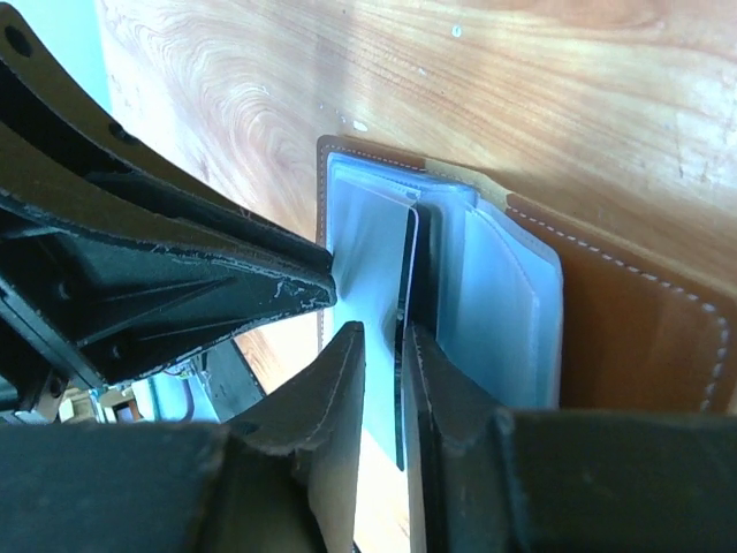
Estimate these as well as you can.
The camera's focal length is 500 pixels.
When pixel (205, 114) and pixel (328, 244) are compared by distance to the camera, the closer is pixel (328, 244).
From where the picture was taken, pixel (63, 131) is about 13.5 centimetres away.
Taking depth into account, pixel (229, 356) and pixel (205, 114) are 17.7 centimetres apart.
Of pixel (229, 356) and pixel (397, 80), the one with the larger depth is pixel (229, 356).
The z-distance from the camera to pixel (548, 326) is 10.9 centimetres.
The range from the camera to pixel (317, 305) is 17.3 centimetres.
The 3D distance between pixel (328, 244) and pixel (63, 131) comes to 8.9 centimetres.
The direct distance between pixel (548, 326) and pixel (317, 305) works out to 8.6 centimetres.
